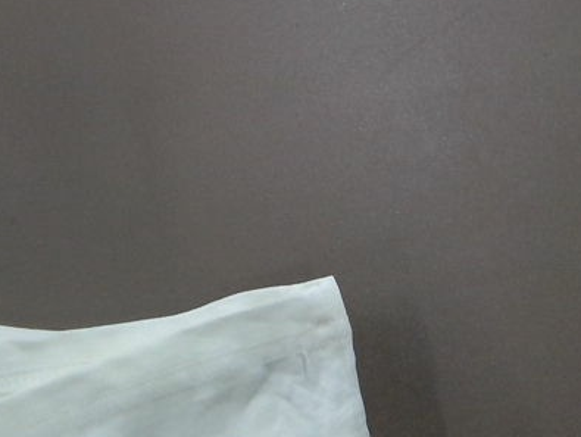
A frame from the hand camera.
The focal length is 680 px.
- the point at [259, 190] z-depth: 28 cm
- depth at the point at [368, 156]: 28 cm
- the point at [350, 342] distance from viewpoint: 26 cm
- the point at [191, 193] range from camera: 28 cm
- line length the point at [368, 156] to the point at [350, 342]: 8 cm
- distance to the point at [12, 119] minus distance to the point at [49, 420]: 4 cm
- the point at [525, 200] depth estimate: 27 cm
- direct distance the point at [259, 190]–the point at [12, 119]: 12 cm
